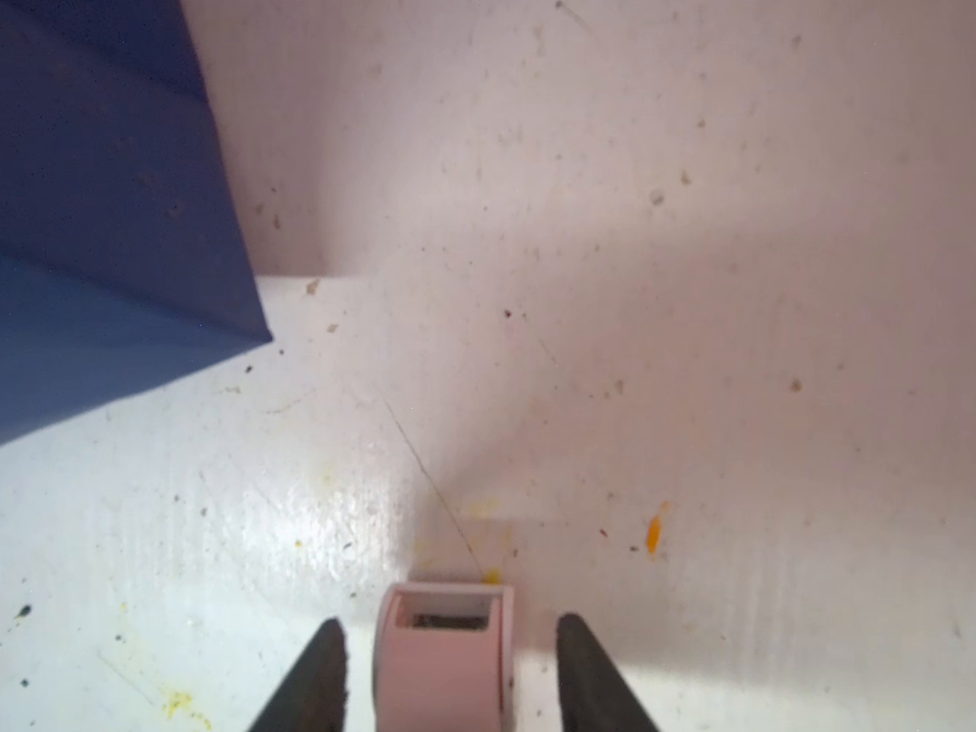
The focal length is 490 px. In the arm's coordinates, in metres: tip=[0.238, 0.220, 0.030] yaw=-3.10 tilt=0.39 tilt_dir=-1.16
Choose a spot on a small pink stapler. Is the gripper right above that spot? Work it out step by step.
Small pink stapler: pixel (438, 685)
Spot straight below the gripper: (460, 643)
Gap right in the picture ≈ -0.002 m
Gap up in the picture ≈ -0.002 m
Picture right, in the arm's axes = (cos(yaw), sin(yaw)) = (cos(-3.10), sin(-3.10)) = (-0.999, -0.042)
Picture up, in the arm's axes = (-sin(yaw), cos(yaw)) = (0.042, -0.999)
Move = gap right × picture right + gap up × picture up = -0.002 × (-0.999, -0.042) + (-0.002) × (0.042, -0.999) = (0.002, 0.002) m
Goal = tip + move = (0.238, 0.220) + (0.002, 0.002) = (0.240, 0.222) m
Length of the move = √(0.002² + 0.002²) = 0.003 m
Lined up (within 0.02 m)? 0.003 < 0.02, so yes
